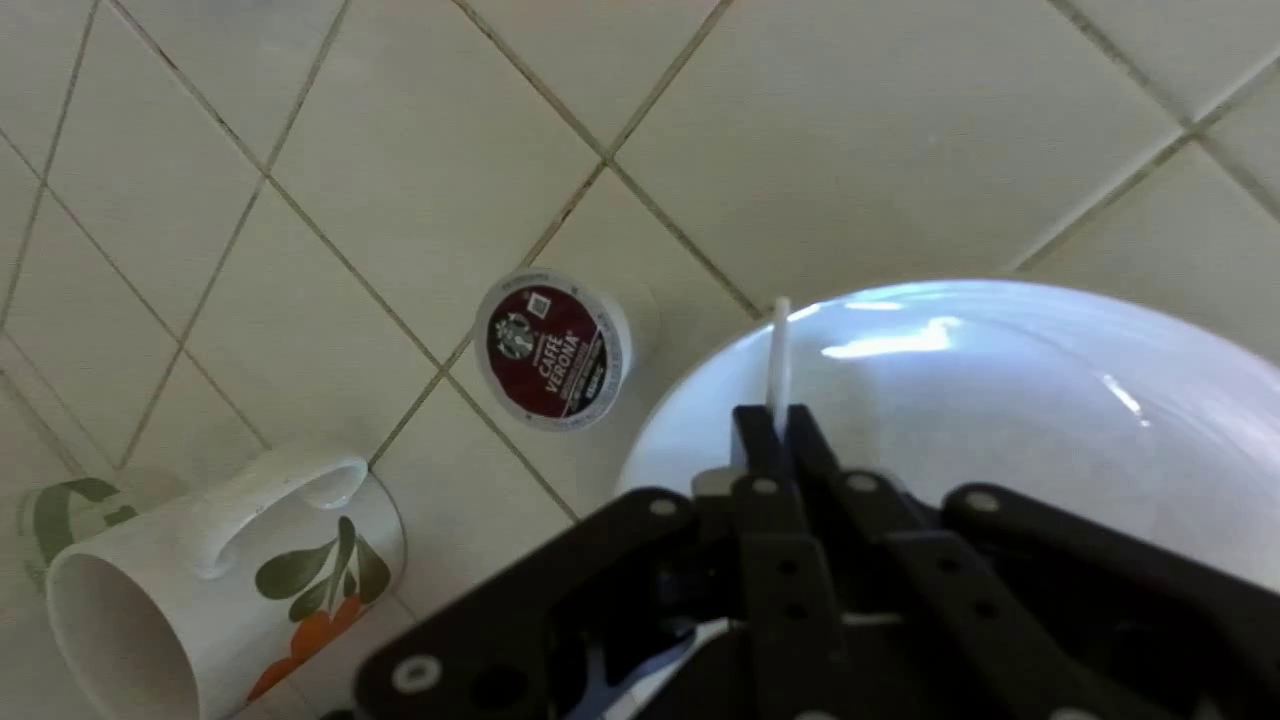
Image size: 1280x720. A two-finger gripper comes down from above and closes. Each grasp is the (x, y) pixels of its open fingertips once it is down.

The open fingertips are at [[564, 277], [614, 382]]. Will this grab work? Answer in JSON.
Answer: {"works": false, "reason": "too_narrow"}

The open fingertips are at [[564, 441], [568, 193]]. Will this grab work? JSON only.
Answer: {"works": true}

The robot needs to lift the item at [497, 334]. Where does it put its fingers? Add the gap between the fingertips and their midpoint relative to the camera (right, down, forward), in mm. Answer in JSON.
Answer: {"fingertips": [[541, 229], [639, 426]], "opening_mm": 73, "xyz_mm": [-18, -12, 244]}

